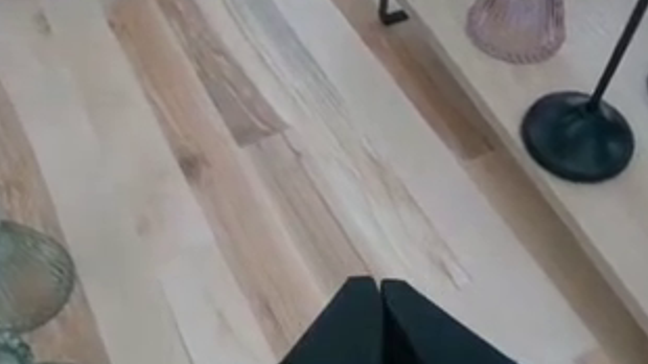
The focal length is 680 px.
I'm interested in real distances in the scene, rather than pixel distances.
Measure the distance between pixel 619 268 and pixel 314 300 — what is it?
0.18m

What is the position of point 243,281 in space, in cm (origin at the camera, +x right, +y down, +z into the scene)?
(-5.1, 6.3, 42.8)

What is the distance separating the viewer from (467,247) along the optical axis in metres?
0.44

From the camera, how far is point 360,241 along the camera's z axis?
17.54 inches

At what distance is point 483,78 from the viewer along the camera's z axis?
1.539ft

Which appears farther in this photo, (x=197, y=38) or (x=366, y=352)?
(x=197, y=38)

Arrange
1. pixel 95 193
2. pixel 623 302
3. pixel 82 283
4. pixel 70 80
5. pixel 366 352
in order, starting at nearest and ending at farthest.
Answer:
pixel 366 352 < pixel 623 302 < pixel 82 283 < pixel 95 193 < pixel 70 80

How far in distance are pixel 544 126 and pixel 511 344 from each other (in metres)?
0.14

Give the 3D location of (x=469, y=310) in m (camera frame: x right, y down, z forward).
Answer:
(0.089, 0.079, 0.418)

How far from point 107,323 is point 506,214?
0.27 meters

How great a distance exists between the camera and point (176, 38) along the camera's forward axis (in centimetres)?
55.3

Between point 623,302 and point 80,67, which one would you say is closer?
point 623,302

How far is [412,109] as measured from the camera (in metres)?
0.51

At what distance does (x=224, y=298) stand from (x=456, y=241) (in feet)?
0.51

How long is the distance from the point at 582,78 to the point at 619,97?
0.03m

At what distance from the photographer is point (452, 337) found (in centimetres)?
7.9

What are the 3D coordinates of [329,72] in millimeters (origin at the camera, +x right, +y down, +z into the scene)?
(4, -86, 533)

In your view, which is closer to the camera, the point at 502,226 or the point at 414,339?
the point at 414,339

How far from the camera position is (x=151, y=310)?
415mm

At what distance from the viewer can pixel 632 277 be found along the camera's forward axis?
0.38 m

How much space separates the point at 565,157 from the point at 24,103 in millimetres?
391

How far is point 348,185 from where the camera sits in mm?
471

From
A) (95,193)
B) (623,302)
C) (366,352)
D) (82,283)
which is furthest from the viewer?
(95,193)
